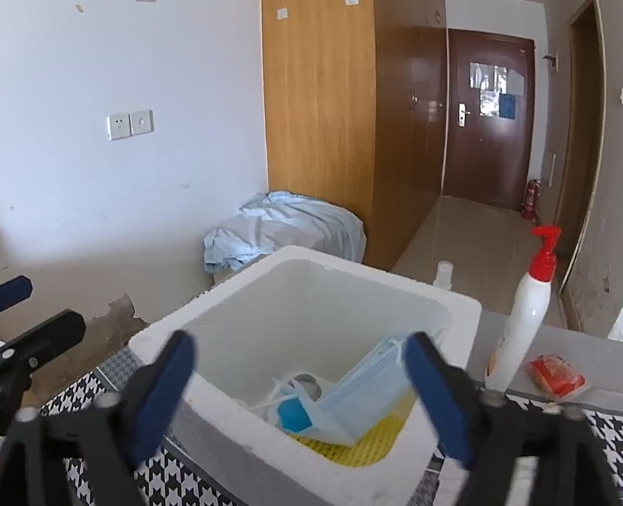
[request] Is the red packet near (554, 376) nearer to the camera than the blue face mask near (371, 394), or the other way round?
[reply] the blue face mask
[request] Is the pump bottle near (525, 317) nearer to the camera than the point at (158, 31), or the other way round?
[reply] the pump bottle near (525, 317)
[request] Is the point at (186, 265) nearer to the camera than the point at (188, 442), or the other way round?
[reply] the point at (188, 442)
[request] Is the point at (81, 294) nearer to the camera than the point at (484, 9), or the other way round?
[reply] the point at (81, 294)
[request] distance the red packet near (554, 376) and the pump bottle near (525, 317)
[reply] 12.9 cm
[request] Checking: how far is the point at (336, 293) from my camera right now?
[reply] 26.1 cm
[request] Let me know the depth of the point at (546, 265).
[reply] 24.4 cm
